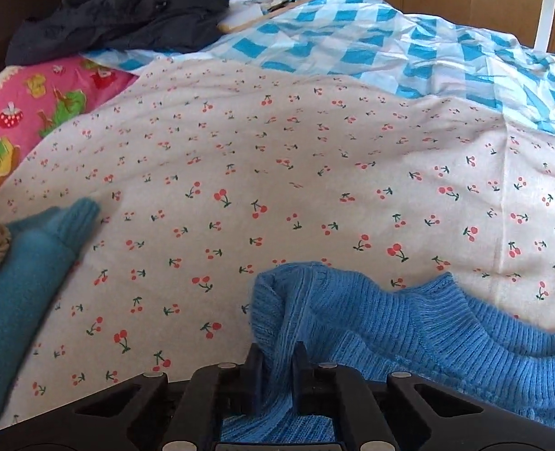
Query: How far back from point column 456, row 154 is the pink printed pillow at column 21, row 137 along the optical axis? Measure in millimeters. No need to be exact.
Result: 107 mm
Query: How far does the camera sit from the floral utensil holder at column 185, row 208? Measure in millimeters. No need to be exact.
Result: Not found
Query: Give the pixel coordinates of a blue sweater.
Result: column 437, row 341
Query: Locate a blue checked quilt with one point.
Result: column 437, row 51
Query: What's the camera depth reading for point column 430, row 229? Measure in millimeters. No need to be exact.
Result: 257 mm
